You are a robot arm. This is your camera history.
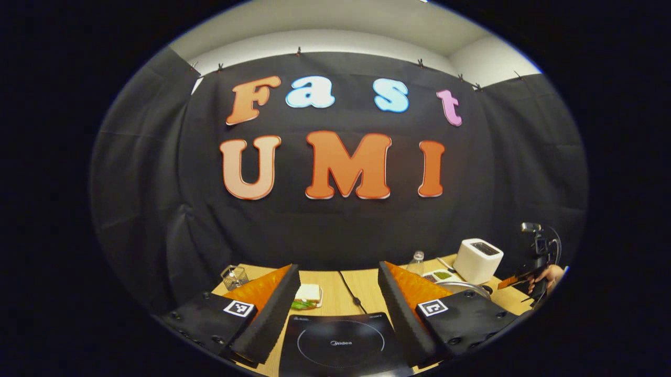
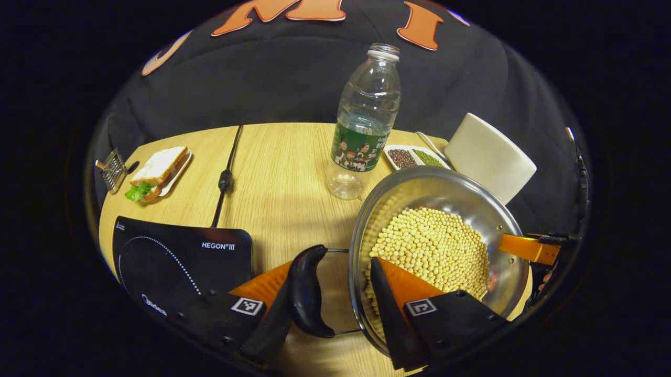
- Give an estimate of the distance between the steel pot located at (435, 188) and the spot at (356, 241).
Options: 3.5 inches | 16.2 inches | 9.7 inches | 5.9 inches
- 5.9 inches
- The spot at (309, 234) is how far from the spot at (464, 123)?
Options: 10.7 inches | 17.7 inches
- 17.7 inches
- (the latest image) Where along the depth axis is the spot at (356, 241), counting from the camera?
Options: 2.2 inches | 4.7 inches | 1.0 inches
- 4.7 inches
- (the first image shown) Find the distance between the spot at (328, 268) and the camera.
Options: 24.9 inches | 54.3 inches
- 24.9 inches
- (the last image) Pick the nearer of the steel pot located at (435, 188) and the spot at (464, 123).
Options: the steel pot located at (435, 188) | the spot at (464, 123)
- the steel pot located at (435, 188)
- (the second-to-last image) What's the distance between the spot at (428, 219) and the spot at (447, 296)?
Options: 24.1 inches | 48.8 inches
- 24.1 inches
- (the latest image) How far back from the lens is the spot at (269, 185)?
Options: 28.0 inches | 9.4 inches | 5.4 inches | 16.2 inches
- 9.4 inches
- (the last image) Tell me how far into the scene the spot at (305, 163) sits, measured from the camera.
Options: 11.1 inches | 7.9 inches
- 11.1 inches
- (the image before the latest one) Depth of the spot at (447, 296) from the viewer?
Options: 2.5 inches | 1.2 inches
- 2.5 inches
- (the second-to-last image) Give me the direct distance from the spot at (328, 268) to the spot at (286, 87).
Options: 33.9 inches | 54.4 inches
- 33.9 inches
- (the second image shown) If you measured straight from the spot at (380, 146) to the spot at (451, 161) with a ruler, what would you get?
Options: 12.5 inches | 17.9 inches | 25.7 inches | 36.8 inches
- 12.5 inches
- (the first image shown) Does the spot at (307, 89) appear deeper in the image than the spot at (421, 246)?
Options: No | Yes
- No
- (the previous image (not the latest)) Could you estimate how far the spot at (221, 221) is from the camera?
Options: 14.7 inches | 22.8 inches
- 22.8 inches
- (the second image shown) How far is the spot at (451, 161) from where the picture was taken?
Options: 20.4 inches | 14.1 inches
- 14.1 inches
